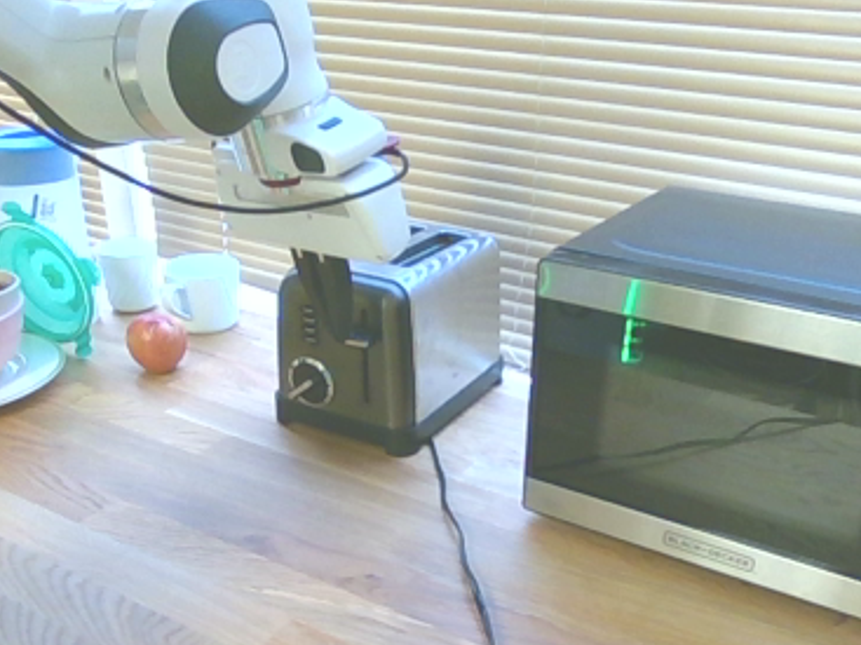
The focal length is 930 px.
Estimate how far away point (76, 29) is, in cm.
62.8
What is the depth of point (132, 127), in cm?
64.4
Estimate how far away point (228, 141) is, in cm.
80.4
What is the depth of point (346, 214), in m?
0.735
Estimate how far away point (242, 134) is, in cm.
71.5
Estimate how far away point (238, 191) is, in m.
0.812
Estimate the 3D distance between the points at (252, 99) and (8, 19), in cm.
15.9
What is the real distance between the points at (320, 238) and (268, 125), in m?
0.103
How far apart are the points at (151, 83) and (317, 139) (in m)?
0.131
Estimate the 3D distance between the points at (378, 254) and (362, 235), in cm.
2.0
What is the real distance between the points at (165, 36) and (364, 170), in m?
0.173
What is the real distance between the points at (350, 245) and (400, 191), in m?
0.061
